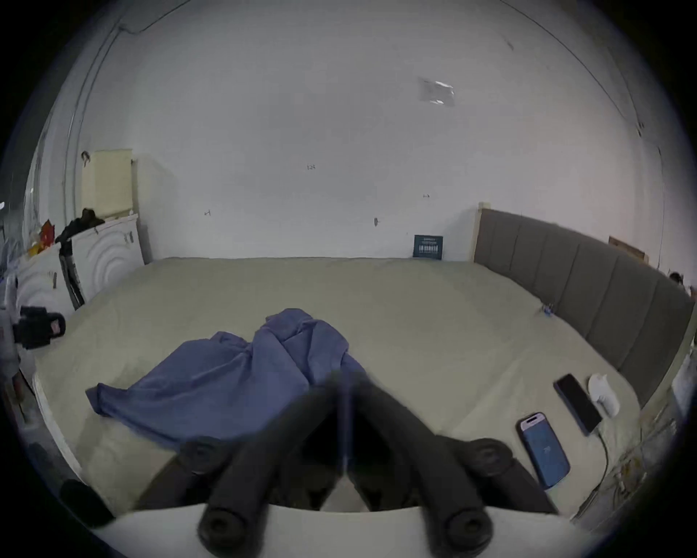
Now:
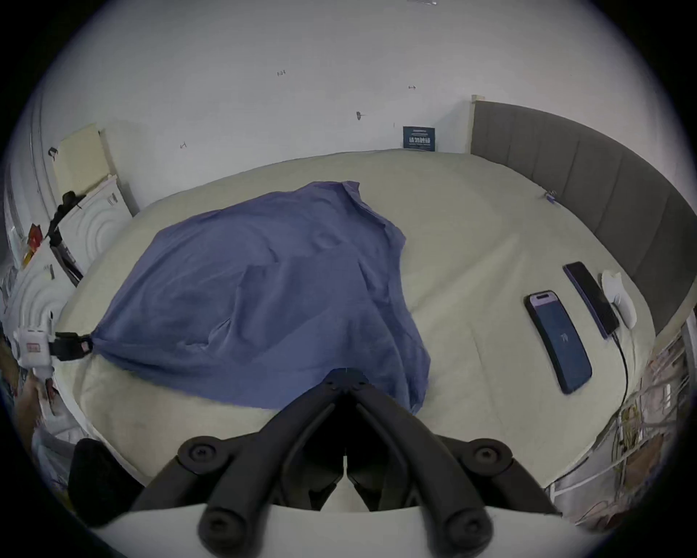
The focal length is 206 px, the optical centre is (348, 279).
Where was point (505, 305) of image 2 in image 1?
[499, 433]
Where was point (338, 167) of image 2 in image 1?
[355, 279]
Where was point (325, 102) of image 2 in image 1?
[347, 204]
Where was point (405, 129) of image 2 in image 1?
[416, 237]
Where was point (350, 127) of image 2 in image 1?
[365, 230]
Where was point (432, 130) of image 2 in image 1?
[441, 238]
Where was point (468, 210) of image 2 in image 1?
[473, 341]
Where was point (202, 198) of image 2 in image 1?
[220, 279]
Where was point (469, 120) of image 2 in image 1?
[475, 227]
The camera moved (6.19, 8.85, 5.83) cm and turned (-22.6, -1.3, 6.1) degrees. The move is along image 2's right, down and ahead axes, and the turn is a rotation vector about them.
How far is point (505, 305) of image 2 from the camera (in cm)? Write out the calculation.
In image 1: (499, 433)
Lens distortion: too large to triangulate
Depth by eye ≈ 21.9 cm
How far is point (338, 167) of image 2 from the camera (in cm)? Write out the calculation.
In image 1: (355, 279)
Lens distortion: too large to triangulate
Depth by eye ≈ 64.4 cm
